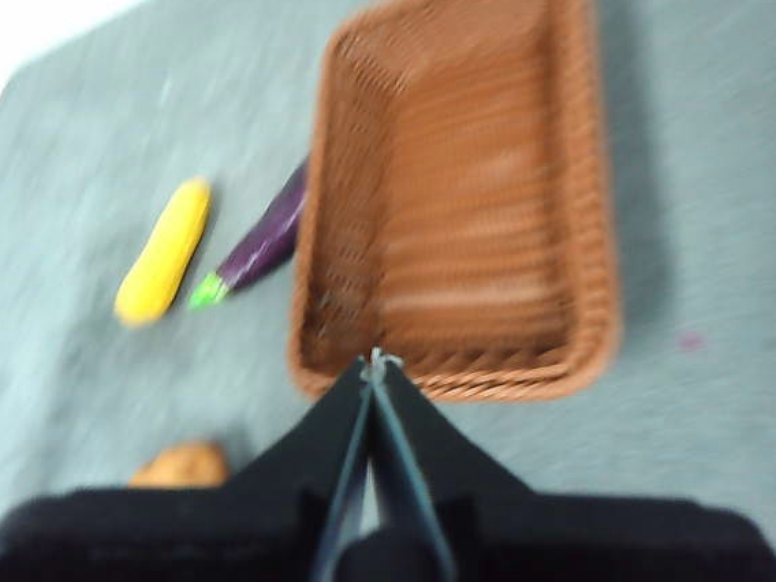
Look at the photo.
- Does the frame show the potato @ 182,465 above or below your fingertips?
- below
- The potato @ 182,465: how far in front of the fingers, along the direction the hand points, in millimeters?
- 243 millimeters
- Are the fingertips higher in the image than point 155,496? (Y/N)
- Y
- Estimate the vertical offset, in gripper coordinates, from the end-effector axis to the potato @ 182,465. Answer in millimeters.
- down 221 millimeters
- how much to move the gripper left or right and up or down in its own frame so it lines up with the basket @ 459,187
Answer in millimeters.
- right 55 millimeters / down 40 millimeters
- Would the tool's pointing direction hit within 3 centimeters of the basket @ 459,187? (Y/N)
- N
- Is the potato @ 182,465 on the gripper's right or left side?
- left
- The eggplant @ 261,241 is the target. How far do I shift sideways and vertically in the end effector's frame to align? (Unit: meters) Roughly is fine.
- left 0.09 meters / down 0.09 meters
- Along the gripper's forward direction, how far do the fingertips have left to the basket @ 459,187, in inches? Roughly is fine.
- 12 inches
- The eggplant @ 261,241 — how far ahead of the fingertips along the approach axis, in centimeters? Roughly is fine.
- 35 centimeters
